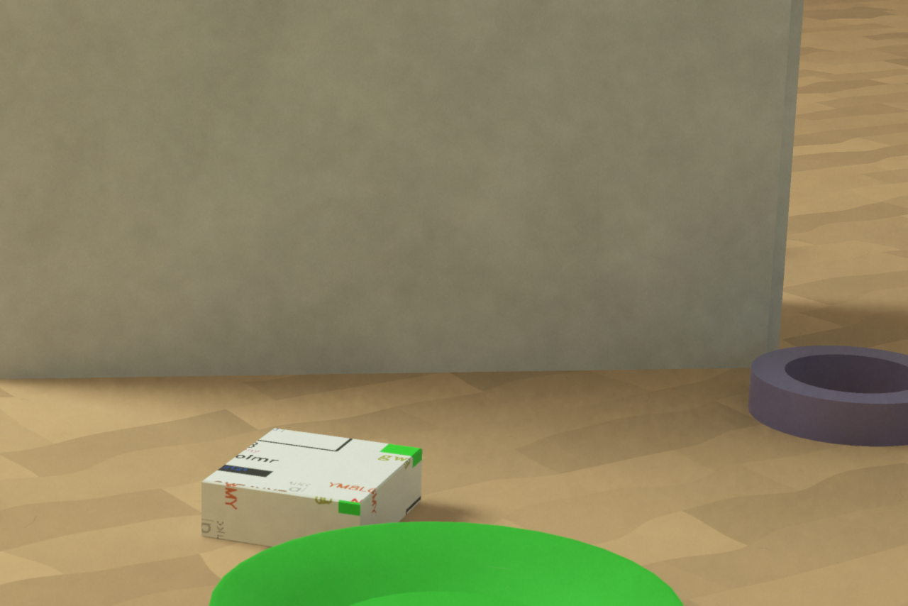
[INFO] camera-nearest of the box at pixel (308, 487) and point (401, 305): The box at pixel (308, 487).
[INFO] real distance the box at pixel (308, 487) to point (528, 320): 0.3m.
[INFO] depth to point (661, 266): 1.3m.
[INFO] point (661, 266) / point (86, 481) distance: 0.4m.
